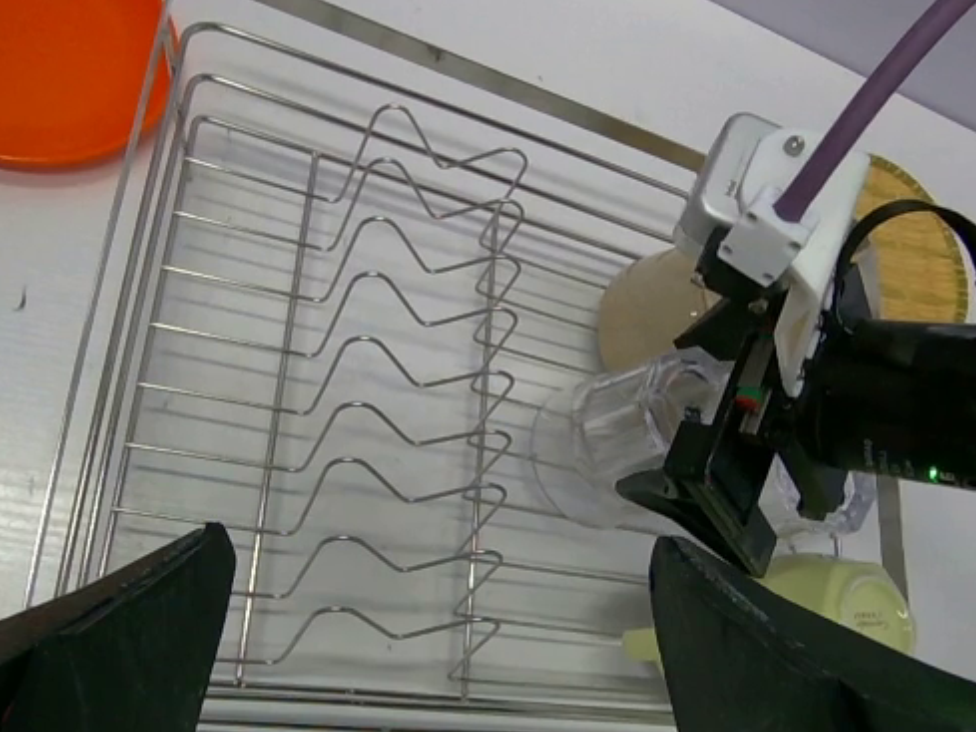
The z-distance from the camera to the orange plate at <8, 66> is 382 millimeters.
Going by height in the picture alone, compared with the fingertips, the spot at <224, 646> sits lower.
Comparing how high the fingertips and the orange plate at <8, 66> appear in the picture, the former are lower.
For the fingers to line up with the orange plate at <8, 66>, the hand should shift 227 millimeters to the left.
